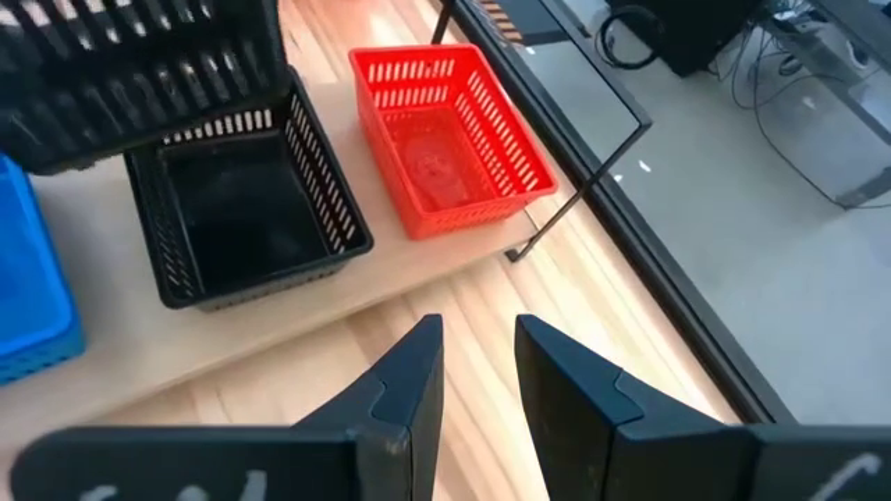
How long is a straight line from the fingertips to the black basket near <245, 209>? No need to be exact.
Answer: 26 cm
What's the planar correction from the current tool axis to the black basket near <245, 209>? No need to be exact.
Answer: 15 cm left, 3 cm down
